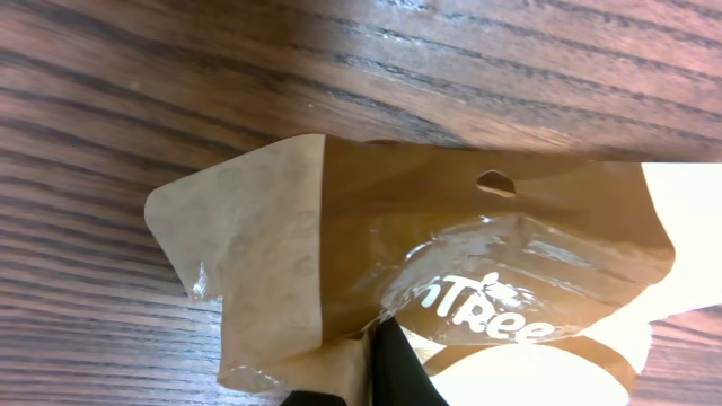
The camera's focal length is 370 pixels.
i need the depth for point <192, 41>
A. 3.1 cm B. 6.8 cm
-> B
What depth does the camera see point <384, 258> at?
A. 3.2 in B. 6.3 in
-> A
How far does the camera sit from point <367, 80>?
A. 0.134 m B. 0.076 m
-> B
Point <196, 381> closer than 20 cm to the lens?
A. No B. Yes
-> B
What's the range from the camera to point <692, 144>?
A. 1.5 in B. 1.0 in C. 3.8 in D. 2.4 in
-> C
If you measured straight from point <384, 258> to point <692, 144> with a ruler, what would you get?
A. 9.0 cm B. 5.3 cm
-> A
